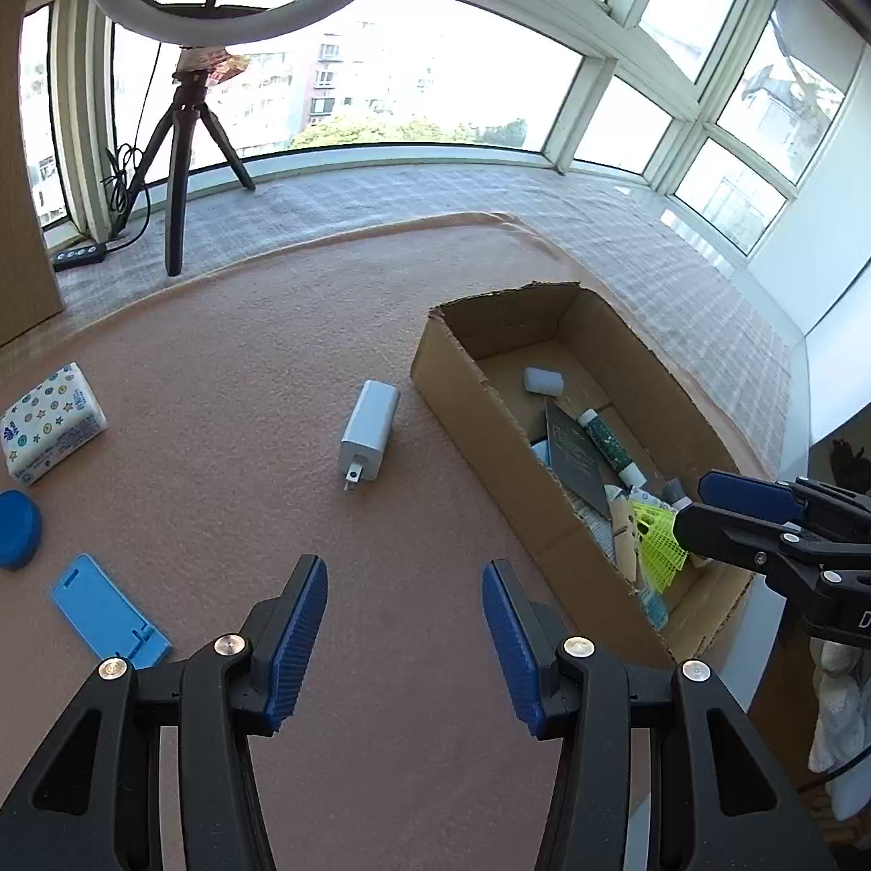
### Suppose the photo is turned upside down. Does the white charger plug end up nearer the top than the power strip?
yes

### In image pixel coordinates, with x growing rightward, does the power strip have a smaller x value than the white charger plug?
yes

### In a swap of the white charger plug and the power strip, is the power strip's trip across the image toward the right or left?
right

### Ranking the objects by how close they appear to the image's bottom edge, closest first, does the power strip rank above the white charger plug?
no

